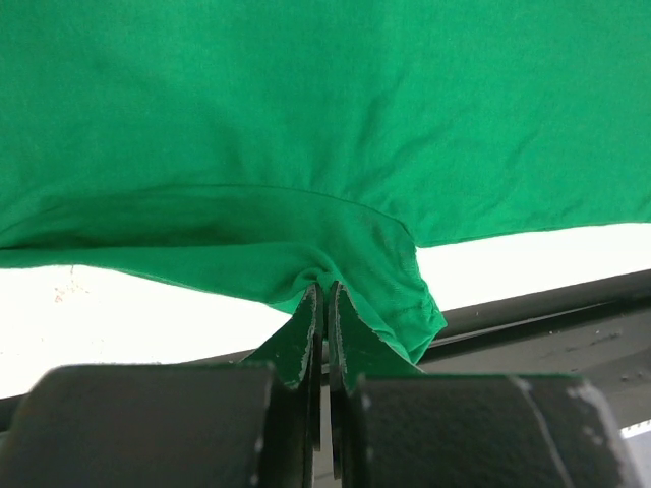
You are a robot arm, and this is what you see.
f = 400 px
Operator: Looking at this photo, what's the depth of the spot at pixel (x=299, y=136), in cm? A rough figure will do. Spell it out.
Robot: nineteen centimetres
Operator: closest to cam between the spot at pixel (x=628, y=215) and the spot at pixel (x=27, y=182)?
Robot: the spot at pixel (x=27, y=182)
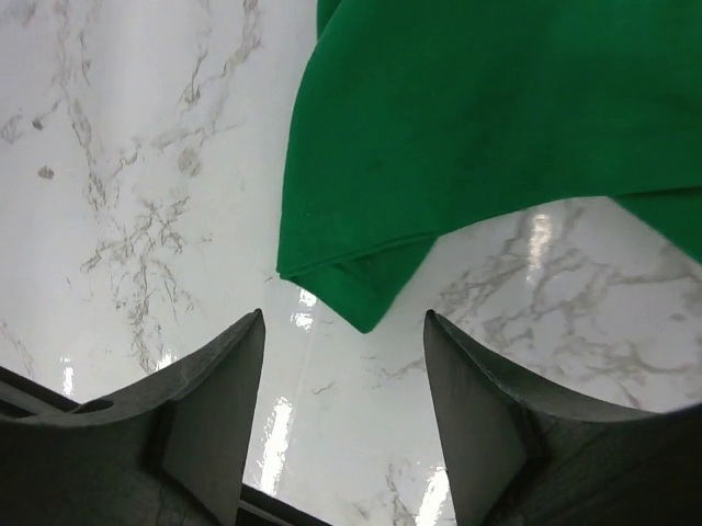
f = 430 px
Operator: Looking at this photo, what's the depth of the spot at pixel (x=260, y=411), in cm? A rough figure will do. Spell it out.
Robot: twenty-three centimetres
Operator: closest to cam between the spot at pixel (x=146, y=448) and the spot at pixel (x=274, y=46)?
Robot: the spot at pixel (x=146, y=448)
